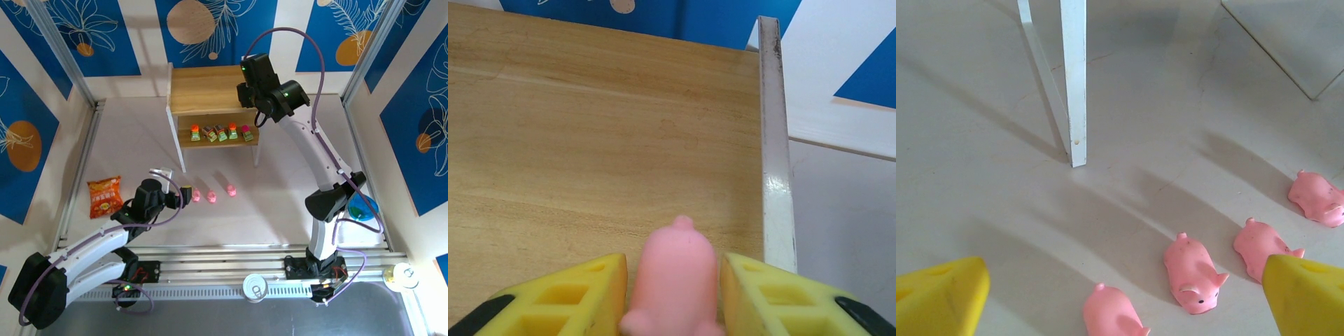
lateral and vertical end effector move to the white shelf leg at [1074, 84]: 0.027 m left and 0.048 m up.
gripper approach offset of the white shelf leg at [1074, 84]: 0.087 m.
